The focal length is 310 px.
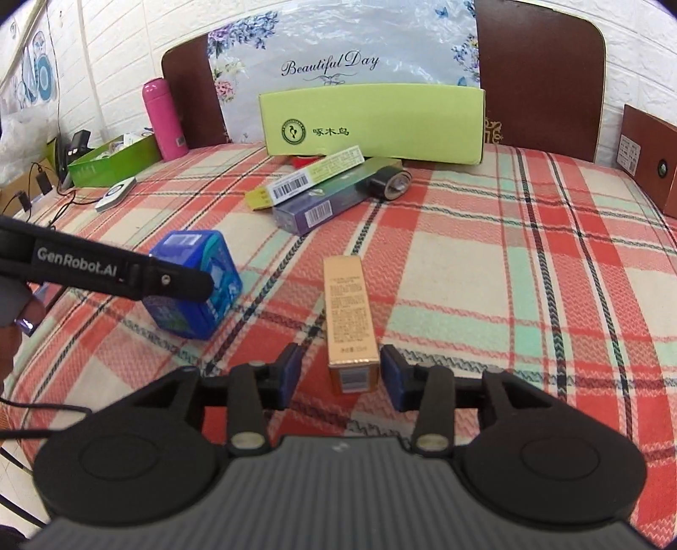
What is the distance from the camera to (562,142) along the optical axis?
0.370 metres

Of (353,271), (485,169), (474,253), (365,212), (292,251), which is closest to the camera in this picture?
(353,271)

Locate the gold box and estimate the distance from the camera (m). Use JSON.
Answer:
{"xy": [349, 313], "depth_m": 0.146}

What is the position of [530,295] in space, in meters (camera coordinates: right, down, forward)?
(0.134, 0.016, 0.191)

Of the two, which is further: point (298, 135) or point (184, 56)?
point (184, 56)

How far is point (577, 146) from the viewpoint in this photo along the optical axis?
36.1 cm

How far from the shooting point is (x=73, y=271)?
79 mm

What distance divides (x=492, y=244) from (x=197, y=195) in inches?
14.23

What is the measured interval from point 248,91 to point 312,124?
25.7 centimetres

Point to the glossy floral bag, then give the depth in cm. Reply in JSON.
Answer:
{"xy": [339, 51], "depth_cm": 41.1}

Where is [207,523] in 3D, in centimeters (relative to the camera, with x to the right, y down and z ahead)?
(-2.0, 3.8, 3.3)

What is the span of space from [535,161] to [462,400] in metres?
0.390

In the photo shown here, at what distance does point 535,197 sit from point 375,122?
0.197 meters

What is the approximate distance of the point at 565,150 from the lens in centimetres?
37.5

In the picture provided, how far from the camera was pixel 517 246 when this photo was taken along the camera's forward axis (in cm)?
23.4

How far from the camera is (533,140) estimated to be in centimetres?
39.3

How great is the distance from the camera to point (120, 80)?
583mm

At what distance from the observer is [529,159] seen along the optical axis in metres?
0.350
